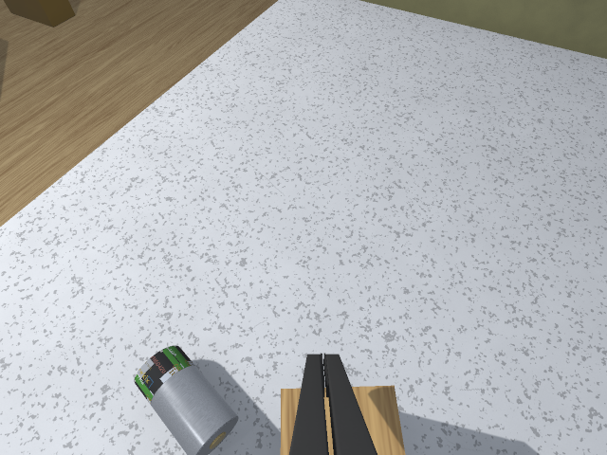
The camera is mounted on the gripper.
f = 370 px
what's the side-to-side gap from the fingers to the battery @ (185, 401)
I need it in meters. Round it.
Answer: I'd say 0.08 meters left.
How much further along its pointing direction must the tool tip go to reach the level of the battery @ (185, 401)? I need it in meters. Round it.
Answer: Estimated 0.02 meters.
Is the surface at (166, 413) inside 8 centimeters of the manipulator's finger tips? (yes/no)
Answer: No.
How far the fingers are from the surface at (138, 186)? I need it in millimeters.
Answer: My estimate: 261 millimeters.
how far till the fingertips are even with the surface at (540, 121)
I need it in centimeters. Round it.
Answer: 27 centimeters more.
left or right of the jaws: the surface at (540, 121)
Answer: Right, I think.
